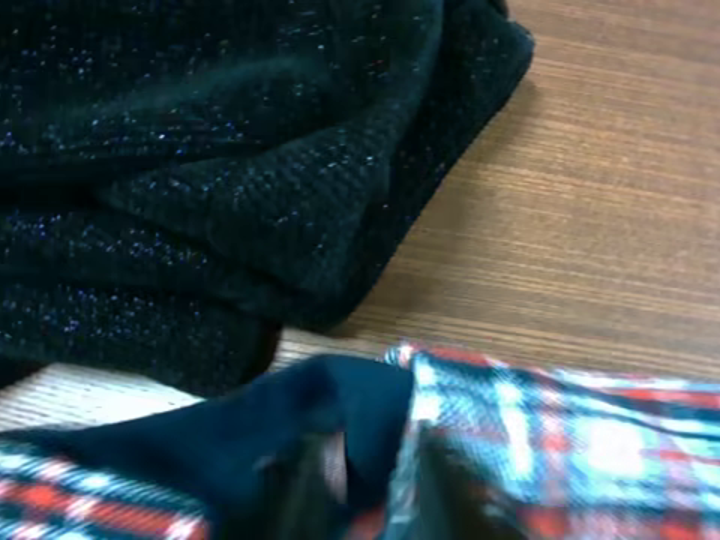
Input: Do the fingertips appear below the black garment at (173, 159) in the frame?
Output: Yes.
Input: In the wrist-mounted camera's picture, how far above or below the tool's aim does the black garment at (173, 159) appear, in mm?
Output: Up 42 millimetres.
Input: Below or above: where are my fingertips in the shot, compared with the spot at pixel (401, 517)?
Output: Above.
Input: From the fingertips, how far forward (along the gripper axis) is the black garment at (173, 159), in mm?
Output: Approx. 58 millimetres.
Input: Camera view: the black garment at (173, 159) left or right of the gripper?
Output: Left.
